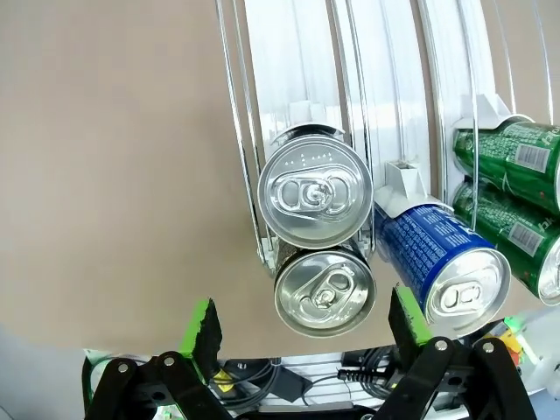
**Question:** Find the depth of the rack at column 289, row 52. In centimeters, please.
**Answer:** Roughly 22.5 cm.

**Question:** The spot at column 57, row 38 from the rack at column 289, row 52, distance, in centimeters?
**Answer:** My estimate is 24.1 cm.

**Question:** Identify the one closer to the camera: the cans at column 315, row 193 or the spot at column 57, row 38.
**Answer:** The cans at column 315, row 193, by the look of it.

**Question:** Now find how far the spot at column 486, row 83 is from the cans at column 315, row 193. In centimeters, please.
**Answer:** I get 21.9 cm.

**Question:** Check whether the distance from the camera to the spot at column 189, row 152 exceeds 20 cm. Write 1 for yes and 0 for no.
**Answer:** 1

**Question:** Find the distance between the spot at column 453, row 218 and the spot at column 283, row 317. In centimeters, please.
**Answer:** approx 11.5 cm

**Question:** What distance separates the spot at column 453, row 218 from the camera, in centimeters?
**Answer:** That's 17.2 cm.

**Question:** Between the spot at column 259, row 385 and the spot at column 456, row 282, what's the distance, in centimeters?
**Answer:** It comes to 47.5 cm.

